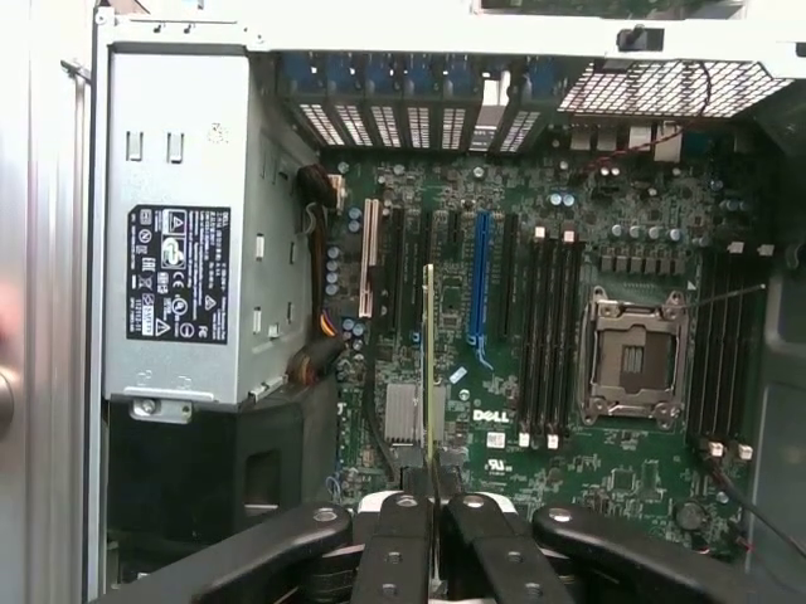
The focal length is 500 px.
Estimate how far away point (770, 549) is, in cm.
34.1
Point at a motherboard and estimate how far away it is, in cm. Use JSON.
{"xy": [600, 279], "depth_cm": 36.2}
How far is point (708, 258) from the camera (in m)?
0.355
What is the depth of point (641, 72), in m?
0.258
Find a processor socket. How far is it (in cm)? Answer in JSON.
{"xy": [634, 342], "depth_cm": 36.0}
